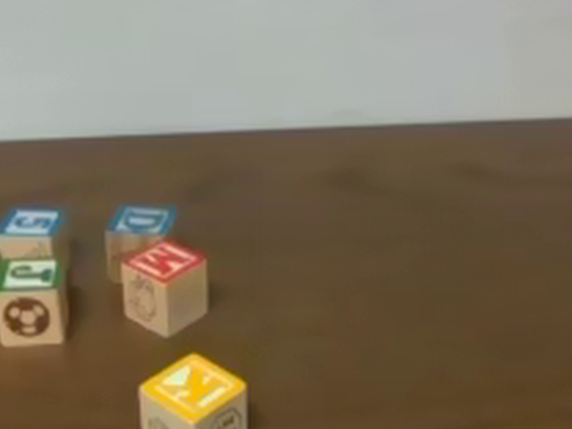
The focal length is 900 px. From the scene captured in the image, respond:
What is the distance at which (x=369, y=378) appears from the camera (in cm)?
39.2

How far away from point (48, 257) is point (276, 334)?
0.392 feet

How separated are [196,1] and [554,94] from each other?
0.251 m

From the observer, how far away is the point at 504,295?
1.483 ft

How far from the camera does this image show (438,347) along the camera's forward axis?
0.413 m

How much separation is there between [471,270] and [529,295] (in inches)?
1.26

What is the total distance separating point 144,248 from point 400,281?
5.10 inches

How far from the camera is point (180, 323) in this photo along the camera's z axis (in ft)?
1.357

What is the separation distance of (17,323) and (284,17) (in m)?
0.295

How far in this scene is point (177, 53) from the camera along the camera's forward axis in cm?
59.9

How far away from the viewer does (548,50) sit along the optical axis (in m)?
0.633

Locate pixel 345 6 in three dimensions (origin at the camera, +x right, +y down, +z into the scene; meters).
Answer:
(0.035, -0.133, 0.600)

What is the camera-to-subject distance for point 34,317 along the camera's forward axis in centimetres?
39.4

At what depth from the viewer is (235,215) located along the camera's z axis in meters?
0.518

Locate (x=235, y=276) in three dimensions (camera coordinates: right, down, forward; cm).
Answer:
(-2.8, 3.2, 46.0)

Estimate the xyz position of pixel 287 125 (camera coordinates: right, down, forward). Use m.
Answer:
(-0.002, -0.061, 0.632)

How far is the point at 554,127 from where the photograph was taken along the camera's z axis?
639 millimetres

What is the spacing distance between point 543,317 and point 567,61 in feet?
0.848
